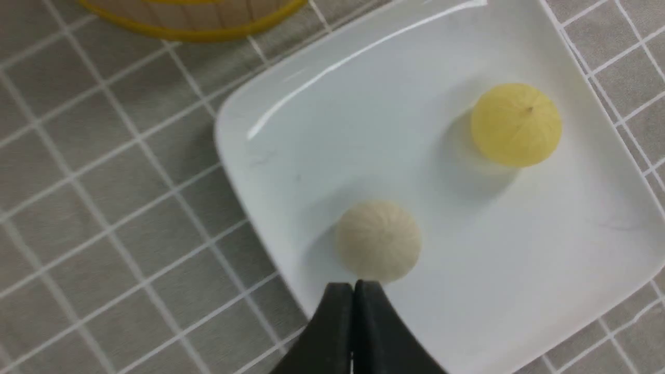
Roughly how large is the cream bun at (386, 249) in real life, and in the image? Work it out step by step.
True size ≈ 5.7 cm
Edge pixels: (349, 208), (407, 273)
Size in the image = √((407 − 349)² + (273 − 208)²) = 87 px
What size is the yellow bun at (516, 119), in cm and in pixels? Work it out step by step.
True size ≈ 5.4 cm
Edge pixels: (516, 83), (516, 167)
Size in the image = 167 − 83 = 84 px
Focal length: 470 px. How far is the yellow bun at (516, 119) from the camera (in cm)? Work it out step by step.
Distance = focal length × true size / size in the image = 470 × 5.4 / 84 = 30.2 cm
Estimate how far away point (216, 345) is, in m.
0.30
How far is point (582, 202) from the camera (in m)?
0.33
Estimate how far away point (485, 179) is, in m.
0.32
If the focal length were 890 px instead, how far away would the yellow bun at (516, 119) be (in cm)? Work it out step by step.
Distance = focal length × true size / size in the image = 890 × 5.4 / 84 = 57.2 cm
